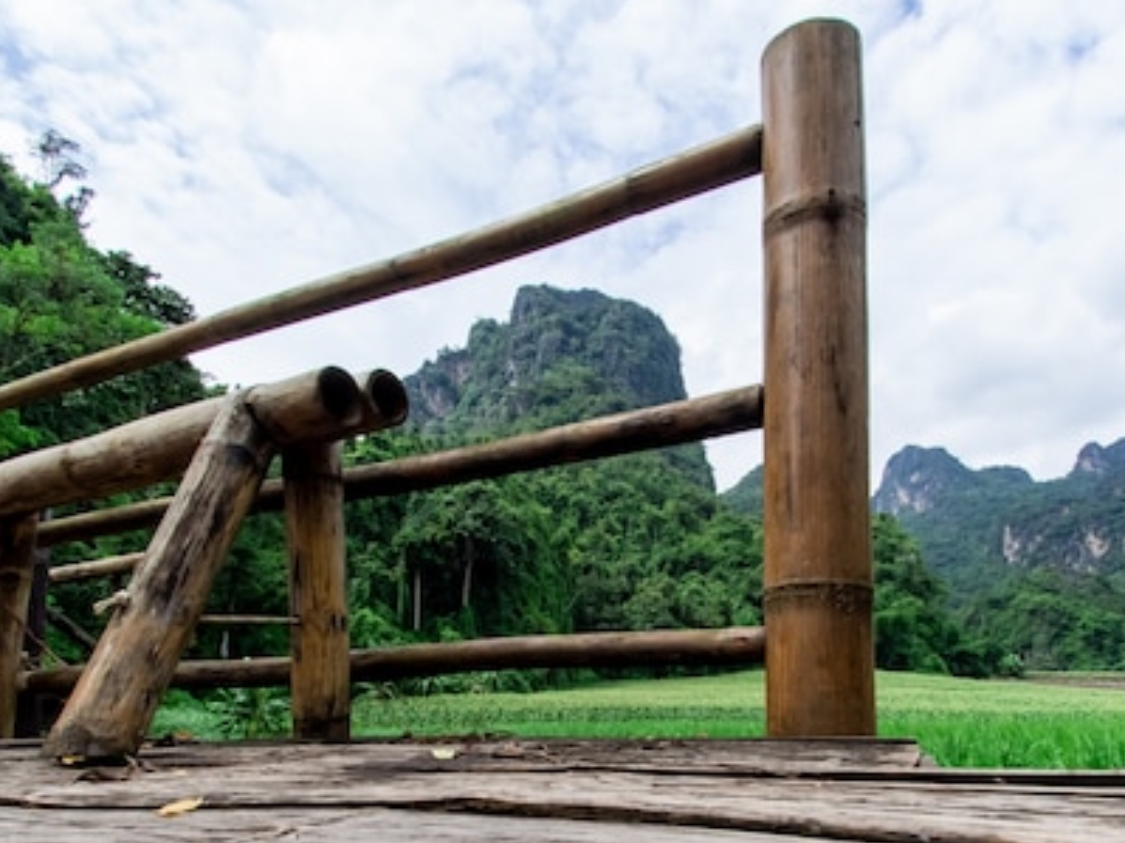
range the diagonal wooden brace at 179,579 to the bamboo pole at 376,280 - 2 feet
the wooden post at 819,387 longest dimension - 3 feet
the diagonal wooden brace at 179,579 observed depth - 4 feet
closer: the wooden post at 819,387 or the bamboo pole at 376,280 - the wooden post
